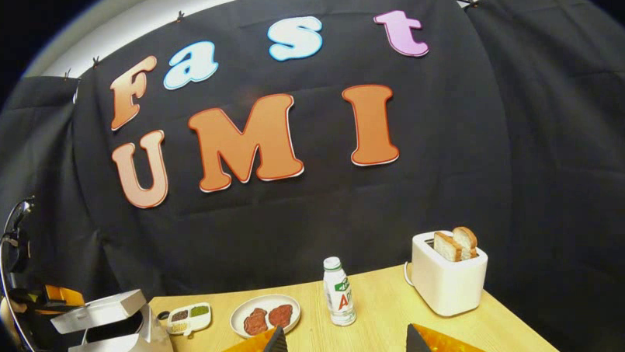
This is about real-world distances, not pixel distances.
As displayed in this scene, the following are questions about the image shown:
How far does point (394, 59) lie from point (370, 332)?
0.964 meters

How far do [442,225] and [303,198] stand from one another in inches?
21.00

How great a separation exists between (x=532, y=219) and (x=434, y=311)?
0.591 metres

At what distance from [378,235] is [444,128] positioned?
1.653 ft

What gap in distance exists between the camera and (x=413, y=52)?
30.31 inches

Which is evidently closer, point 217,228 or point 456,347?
point 456,347

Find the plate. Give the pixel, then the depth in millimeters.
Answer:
(265,314), 585 millimeters

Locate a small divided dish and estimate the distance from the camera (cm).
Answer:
(190,317), 59.9 cm

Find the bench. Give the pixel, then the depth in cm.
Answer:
(355, 346), 40.5 cm

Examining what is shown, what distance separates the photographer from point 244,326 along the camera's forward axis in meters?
0.531

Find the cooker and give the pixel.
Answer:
[114, 339]

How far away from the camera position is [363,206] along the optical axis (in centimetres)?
82.3

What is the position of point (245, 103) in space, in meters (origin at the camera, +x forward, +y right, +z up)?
(0.796, -0.229, 0.285)

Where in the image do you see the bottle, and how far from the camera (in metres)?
(339, 291), 0.487 metres

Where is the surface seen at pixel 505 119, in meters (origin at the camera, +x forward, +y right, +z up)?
(0.775, 0.765, 0.315)

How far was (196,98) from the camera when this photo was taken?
2.614ft

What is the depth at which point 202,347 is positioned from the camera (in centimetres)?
45.6

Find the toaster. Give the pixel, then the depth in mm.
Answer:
(447, 273), 413 mm

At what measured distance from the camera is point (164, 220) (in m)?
0.839

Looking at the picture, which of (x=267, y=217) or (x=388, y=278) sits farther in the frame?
(x=267, y=217)

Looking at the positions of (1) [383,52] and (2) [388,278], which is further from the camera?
(1) [383,52]

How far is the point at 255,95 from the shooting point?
794 mm

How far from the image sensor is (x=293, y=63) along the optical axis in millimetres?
784
